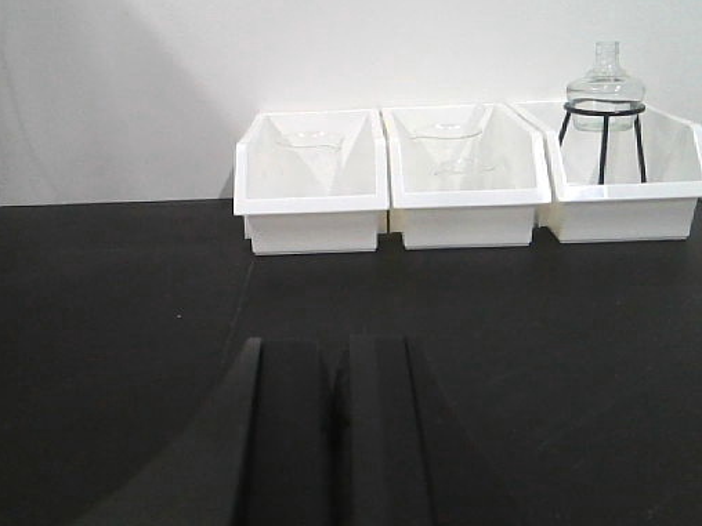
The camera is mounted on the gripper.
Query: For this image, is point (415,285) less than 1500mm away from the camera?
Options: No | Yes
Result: Yes
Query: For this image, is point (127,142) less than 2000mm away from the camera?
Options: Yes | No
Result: Yes
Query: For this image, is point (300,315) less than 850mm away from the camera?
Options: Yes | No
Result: Yes
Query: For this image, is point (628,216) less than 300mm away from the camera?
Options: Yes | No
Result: No
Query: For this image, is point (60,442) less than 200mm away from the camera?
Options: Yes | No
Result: No
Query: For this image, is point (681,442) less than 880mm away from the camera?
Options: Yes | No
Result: Yes
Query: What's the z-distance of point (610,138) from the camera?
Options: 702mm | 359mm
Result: 702mm
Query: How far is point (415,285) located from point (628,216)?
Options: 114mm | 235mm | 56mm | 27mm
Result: 235mm
